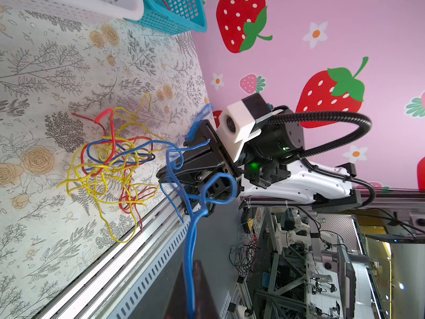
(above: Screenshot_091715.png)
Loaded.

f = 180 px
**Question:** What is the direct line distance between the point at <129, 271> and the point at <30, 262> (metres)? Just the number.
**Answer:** 0.171

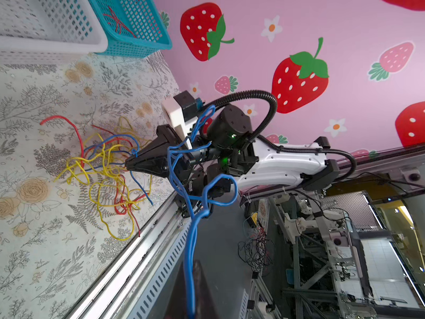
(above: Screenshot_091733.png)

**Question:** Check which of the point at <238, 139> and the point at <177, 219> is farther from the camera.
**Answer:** point at <177, 219>

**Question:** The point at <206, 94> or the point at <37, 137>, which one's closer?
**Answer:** point at <37, 137>

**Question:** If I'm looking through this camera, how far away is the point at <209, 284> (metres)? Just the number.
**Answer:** 0.528

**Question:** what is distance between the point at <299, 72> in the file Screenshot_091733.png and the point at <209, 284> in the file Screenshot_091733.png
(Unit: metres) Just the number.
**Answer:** 0.705

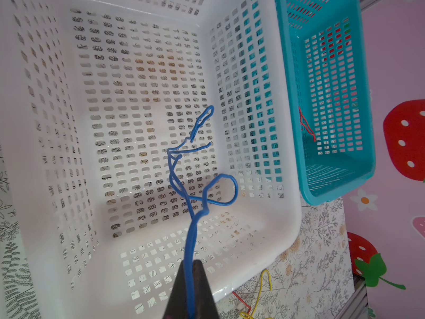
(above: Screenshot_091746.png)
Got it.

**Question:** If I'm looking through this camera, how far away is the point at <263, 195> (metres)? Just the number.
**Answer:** 0.261

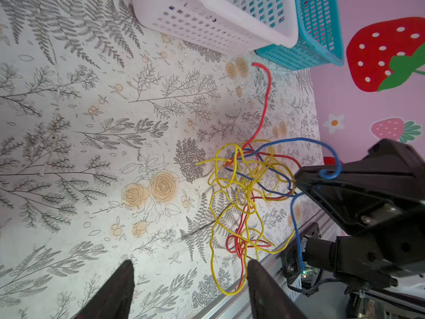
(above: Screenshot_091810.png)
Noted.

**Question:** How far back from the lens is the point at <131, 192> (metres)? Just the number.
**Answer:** 0.203

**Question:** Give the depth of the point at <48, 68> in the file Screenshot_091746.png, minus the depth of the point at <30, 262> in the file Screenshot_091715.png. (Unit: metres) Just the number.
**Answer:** -0.072

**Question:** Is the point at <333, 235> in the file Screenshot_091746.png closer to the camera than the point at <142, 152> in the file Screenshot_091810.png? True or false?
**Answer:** False.

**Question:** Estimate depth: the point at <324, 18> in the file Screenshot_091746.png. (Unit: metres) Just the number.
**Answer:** 0.422

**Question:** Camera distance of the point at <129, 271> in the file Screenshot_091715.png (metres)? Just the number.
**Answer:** 0.338

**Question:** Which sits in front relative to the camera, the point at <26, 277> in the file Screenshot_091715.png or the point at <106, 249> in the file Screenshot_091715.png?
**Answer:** point at <26, 277> in the file Screenshot_091715.png

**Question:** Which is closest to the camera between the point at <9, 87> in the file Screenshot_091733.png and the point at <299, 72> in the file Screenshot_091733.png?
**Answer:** point at <9, 87> in the file Screenshot_091733.png

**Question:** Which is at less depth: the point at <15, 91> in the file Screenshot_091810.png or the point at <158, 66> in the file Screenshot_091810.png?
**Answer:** point at <15, 91> in the file Screenshot_091810.png

